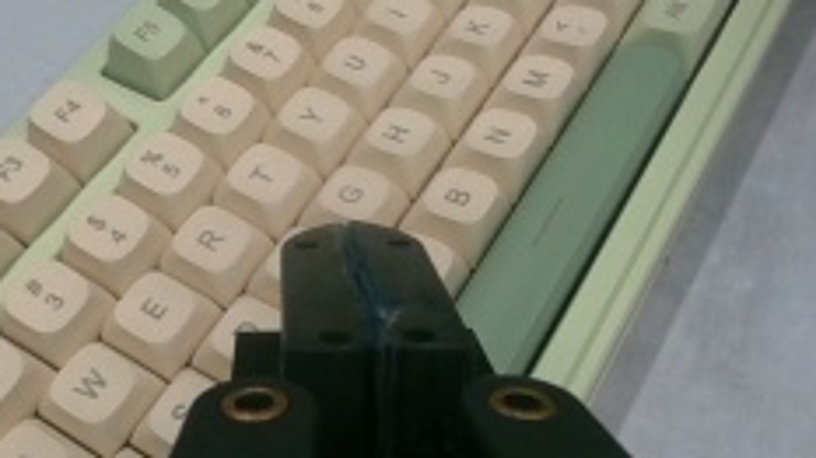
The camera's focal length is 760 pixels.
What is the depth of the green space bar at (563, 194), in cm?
15.0
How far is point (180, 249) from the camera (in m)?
0.152
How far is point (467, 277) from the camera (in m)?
0.151
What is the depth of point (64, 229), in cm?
16.0
